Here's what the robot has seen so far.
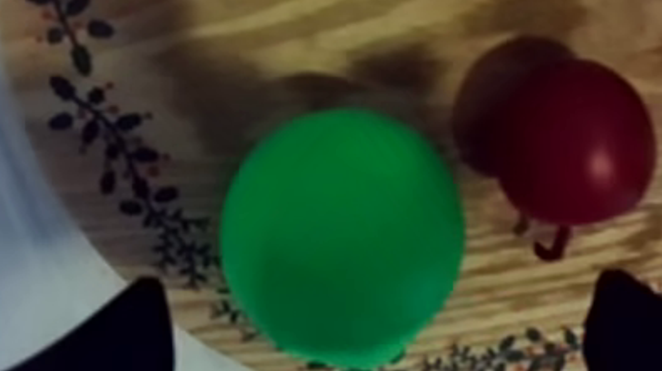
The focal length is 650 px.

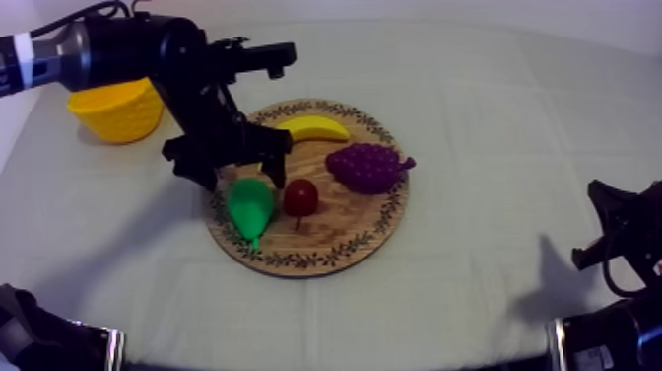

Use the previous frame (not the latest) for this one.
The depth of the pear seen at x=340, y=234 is 15.7 cm.
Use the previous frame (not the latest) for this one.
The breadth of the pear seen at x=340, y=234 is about 6.5 cm.
